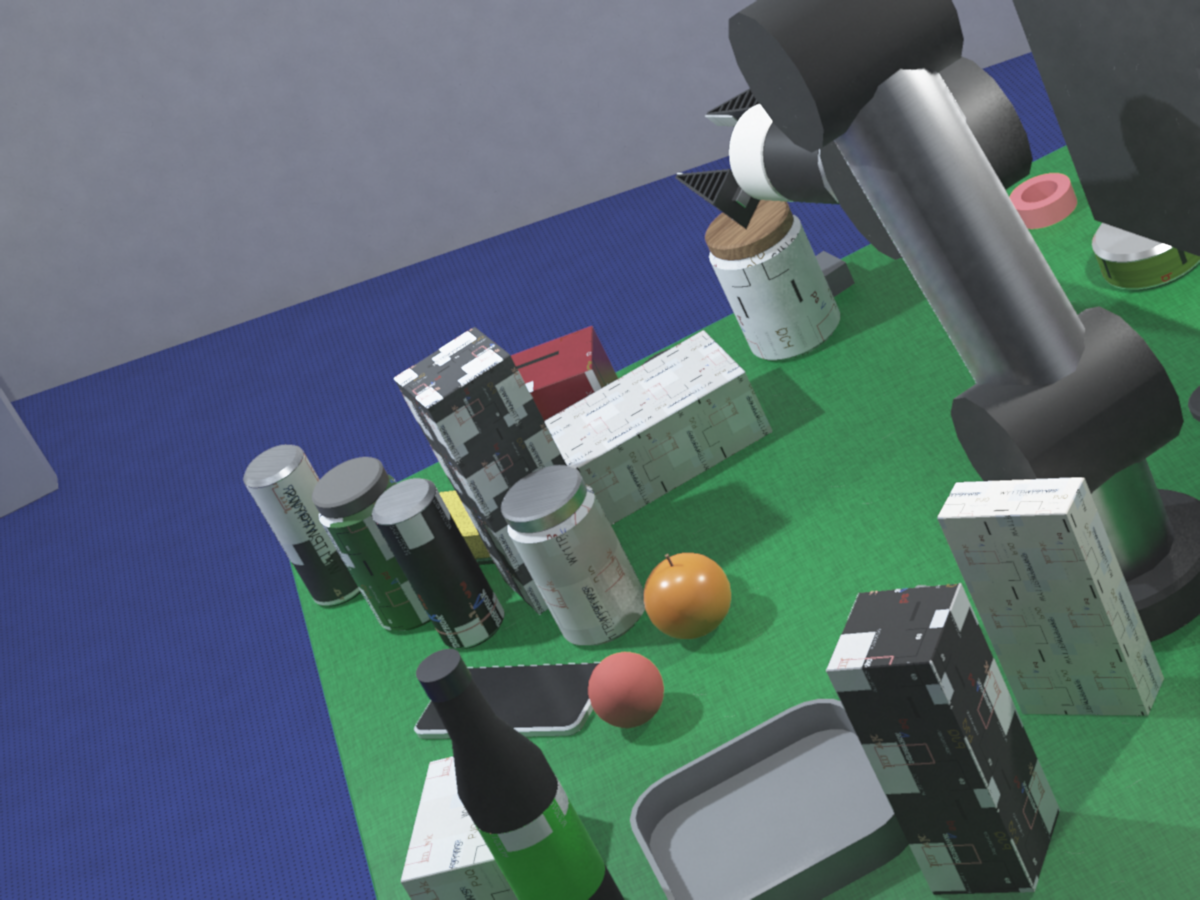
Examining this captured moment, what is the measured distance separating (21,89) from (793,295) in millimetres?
2847

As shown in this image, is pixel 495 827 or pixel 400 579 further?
pixel 400 579

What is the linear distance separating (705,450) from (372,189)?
275.3cm

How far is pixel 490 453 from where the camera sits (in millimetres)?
2071

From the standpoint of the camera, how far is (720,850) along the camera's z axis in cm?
181.9

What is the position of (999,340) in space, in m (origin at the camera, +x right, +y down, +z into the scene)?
(0.252, -0.069, 1.751)

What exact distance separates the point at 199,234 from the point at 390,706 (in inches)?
115.68

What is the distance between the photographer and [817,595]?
200.9cm

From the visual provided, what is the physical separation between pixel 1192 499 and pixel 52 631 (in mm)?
2852

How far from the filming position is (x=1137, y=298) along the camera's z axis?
215.3cm

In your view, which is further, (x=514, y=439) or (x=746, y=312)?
(x=746, y=312)

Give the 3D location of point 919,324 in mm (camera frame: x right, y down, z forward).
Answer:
(259, -102, 2253)

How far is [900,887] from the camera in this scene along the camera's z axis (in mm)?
1725

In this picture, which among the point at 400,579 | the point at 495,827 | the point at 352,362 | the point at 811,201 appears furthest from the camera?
the point at 352,362

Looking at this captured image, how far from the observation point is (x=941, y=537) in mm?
2005

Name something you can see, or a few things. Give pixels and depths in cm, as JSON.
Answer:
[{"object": "bottle", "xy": [513, 794], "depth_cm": 172.4}, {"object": "box", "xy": [660, 425], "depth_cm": 217.6}]

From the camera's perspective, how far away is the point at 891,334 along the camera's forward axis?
7.409 feet

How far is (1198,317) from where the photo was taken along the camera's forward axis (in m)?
2.097
